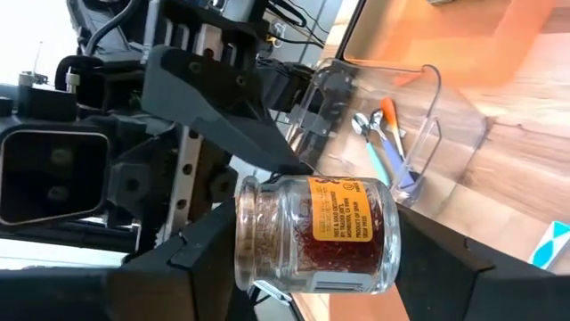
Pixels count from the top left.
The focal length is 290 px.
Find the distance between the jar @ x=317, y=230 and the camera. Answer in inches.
Around 3.2 in.

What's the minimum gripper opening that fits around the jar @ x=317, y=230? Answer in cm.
Around 4.8 cm.

